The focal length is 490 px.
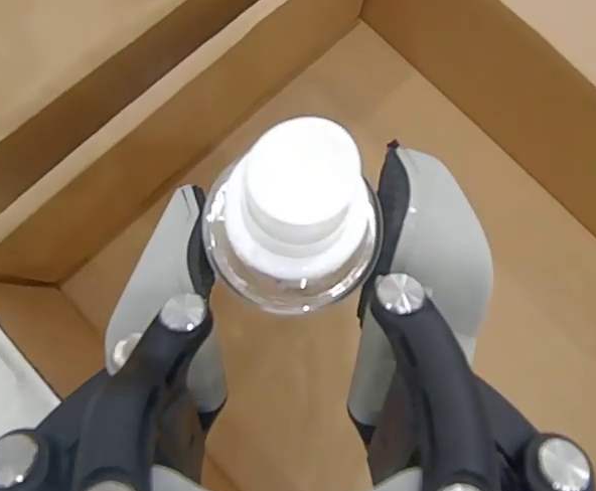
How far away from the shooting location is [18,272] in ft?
0.605

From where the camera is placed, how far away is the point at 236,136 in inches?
9.20

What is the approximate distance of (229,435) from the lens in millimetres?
219

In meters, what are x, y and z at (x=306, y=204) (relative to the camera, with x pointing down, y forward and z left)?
(-0.008, 0.088, -0.001)

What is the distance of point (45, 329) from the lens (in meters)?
0.180

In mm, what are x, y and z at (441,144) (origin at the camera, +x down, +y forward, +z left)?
(-52, 240, -71)

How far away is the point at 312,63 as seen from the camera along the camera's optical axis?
240mm

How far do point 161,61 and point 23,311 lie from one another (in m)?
0.110

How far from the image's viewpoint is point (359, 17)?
0.244 metres

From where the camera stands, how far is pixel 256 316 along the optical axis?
226mm

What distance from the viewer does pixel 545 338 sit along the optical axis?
0.232 metres

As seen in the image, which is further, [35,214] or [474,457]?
[35,214]

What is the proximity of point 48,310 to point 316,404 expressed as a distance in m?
0.119

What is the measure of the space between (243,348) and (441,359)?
15.4 centimetres

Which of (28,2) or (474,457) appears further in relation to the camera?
(28,2)

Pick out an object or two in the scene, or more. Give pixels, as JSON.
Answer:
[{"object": "clear bottle", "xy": [295, 221]}]

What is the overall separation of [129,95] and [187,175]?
4.7 cm
